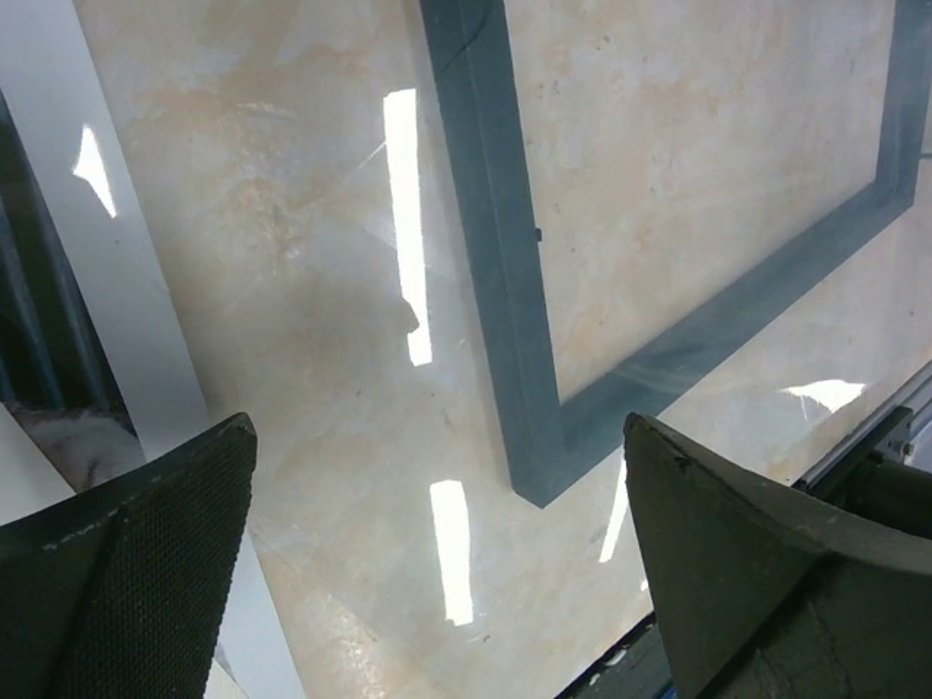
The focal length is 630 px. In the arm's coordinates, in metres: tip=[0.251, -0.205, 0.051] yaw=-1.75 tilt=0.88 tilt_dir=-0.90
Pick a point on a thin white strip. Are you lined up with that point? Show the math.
Thin white strip: pixel (28, 29)
Going straight down, the gripper lands at: (356, 391)
Offset right in the image ≈ -0.069 m
Offset up in the image ≈ 0.084 m
Image right, in the arm's axes = (cos(yaw), sin(yaw)) = (cos(-1.75), sin(-1.75)) = (-0.178, -0.984)
Image up, in the arm's axes = (-sin(yaw), cos(yaw)) = (0.984, -0.178)
Move = offset right × image right + offset up × image up = -0.069 × (-0.178, -0.984) + 0.084 × (0.984, -0.178) = (0.095, 0.053) m
New position = tip + move = (0.251, -0.205) + (0.095, 0.053) = (0.346, -0.152) m
Distance to move = √(0.095² + 0.053²) = 0.109 m
Lined up (within 0.02 m)? 0.109 ≥ 0.02, so no
